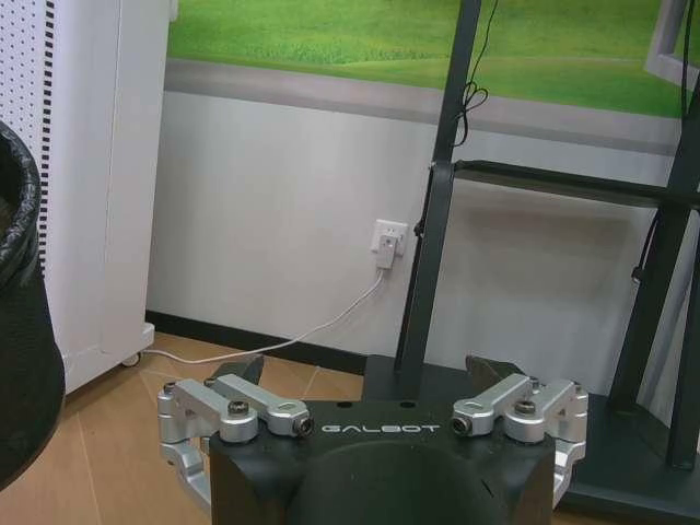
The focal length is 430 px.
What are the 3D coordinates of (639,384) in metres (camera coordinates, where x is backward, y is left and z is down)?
(-0.987, -0.685, 0.277)

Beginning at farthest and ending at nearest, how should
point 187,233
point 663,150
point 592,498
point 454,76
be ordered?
1. point 187,233
2. point 663,150
3. point 454,76
4. point 592,498

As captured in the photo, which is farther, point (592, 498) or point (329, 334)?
point (329, 334)

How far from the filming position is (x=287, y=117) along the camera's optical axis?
1.13 m

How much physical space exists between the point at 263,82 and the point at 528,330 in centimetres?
95.8

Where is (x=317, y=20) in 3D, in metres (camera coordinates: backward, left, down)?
(-1.084, 0.067, -0.624)

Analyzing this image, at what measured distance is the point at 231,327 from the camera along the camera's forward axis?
1.25 meters

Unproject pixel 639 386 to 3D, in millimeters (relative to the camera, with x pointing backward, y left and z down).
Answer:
(-987, -685, 282)

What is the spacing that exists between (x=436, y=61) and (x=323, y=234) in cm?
52.1

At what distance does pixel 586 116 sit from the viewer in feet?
3.37

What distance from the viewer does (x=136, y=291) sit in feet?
3.13

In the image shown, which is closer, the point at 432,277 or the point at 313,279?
the point at 432,277

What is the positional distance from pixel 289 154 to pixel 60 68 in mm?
569

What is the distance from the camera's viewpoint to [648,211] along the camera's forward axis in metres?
1.04

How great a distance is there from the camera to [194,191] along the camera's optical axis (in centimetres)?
120.3

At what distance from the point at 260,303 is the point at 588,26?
3.532 ft

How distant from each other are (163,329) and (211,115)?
63.6cm

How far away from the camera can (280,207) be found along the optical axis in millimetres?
1173

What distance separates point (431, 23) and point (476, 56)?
137mm

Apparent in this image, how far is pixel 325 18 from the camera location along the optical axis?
1.08m

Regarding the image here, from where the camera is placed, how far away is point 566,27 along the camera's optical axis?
3.295ft

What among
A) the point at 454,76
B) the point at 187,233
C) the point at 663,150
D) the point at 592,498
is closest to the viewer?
the point at 592,498

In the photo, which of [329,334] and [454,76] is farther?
[329,334]
